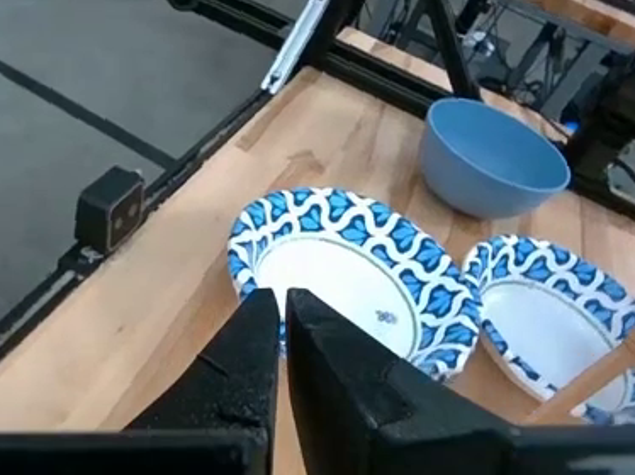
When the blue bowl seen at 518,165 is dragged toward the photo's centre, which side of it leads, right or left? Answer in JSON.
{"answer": "left"}

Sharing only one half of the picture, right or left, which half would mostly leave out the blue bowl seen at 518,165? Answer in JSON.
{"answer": "left"}

